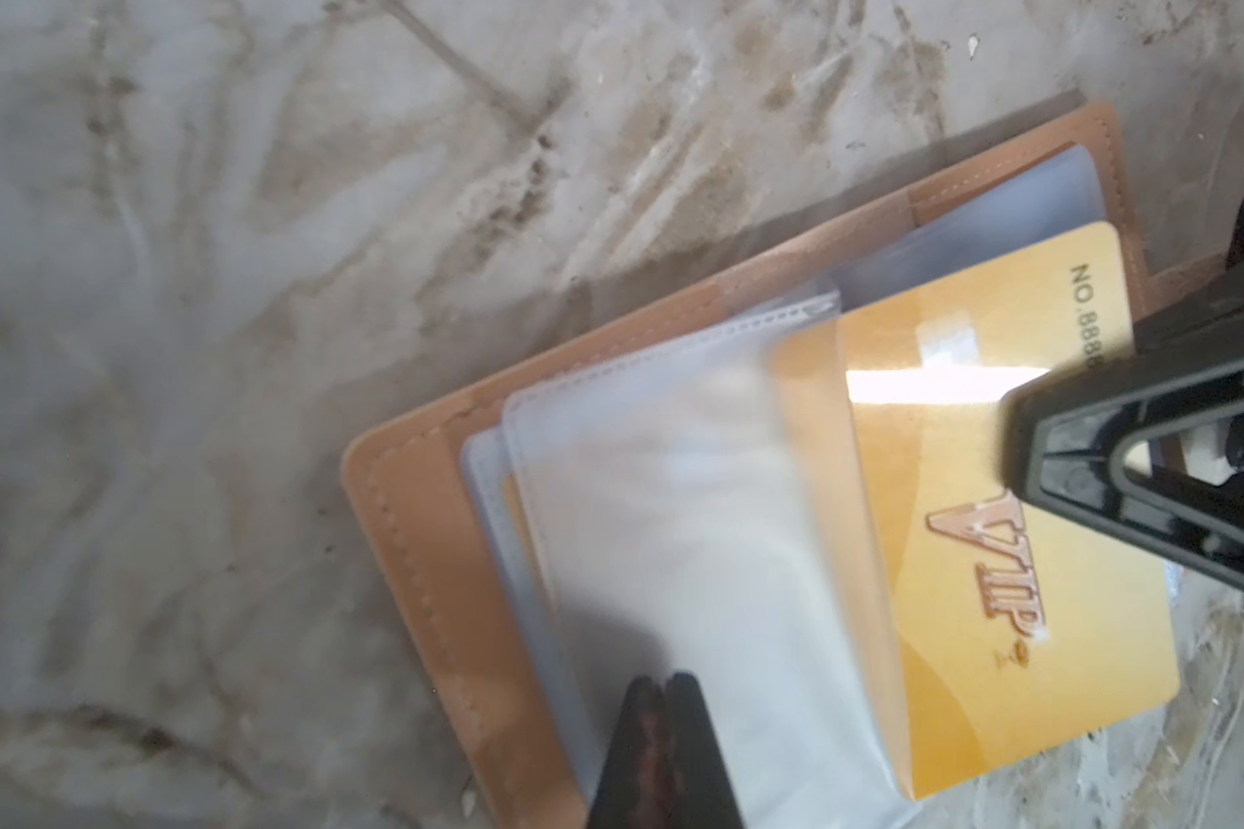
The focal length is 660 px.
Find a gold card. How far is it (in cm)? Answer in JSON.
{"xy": [1031, 613], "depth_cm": 10.7}
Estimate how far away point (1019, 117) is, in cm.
13.8
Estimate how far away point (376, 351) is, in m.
0.09
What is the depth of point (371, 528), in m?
0.09
